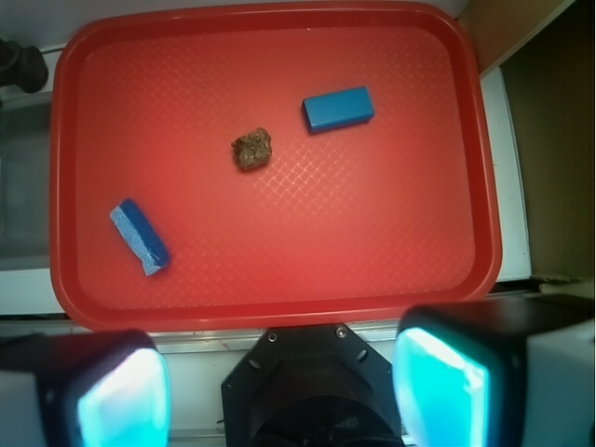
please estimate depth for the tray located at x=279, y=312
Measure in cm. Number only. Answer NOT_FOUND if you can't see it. 27.3
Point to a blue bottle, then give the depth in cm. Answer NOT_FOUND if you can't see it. NOT_FOUND
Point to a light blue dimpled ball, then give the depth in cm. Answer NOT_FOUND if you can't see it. NOT_FOUND
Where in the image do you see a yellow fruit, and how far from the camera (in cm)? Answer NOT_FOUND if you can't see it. NOT_FOUND
